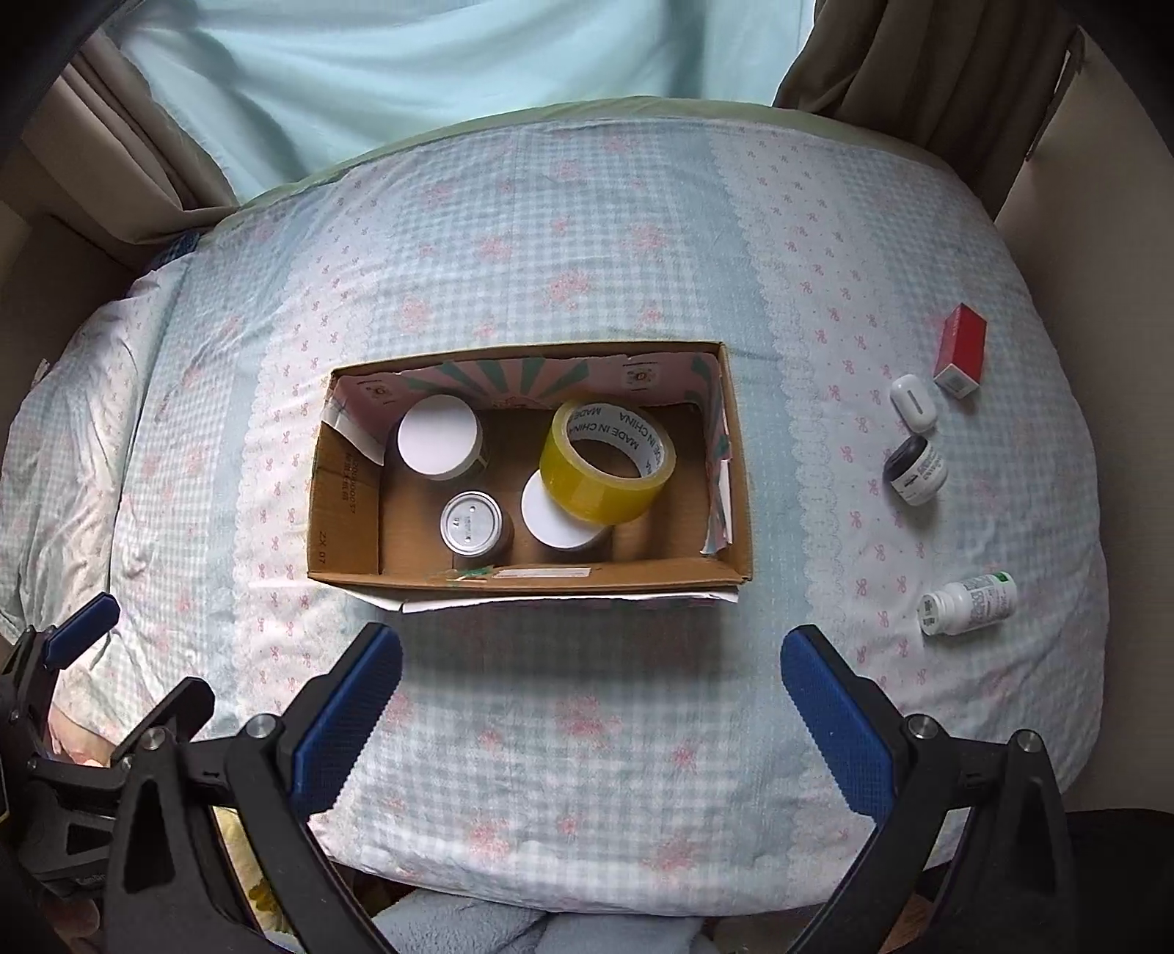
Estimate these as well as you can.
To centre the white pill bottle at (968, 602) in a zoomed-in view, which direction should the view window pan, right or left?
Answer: Right.
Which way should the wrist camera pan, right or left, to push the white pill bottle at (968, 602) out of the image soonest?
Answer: Left.
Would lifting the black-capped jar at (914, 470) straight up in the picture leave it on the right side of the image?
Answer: Yes.
